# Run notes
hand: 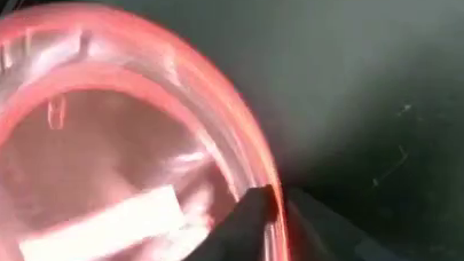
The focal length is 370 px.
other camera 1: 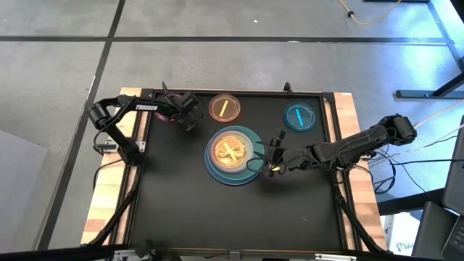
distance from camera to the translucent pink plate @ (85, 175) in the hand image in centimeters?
12.3
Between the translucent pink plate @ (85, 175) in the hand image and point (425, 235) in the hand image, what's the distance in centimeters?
10.1
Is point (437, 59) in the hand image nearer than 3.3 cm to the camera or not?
No.
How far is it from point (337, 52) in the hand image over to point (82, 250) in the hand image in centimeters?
10.0
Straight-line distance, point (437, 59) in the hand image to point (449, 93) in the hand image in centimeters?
0.8
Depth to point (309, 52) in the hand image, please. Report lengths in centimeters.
9.2
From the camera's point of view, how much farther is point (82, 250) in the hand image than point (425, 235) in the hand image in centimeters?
3.8
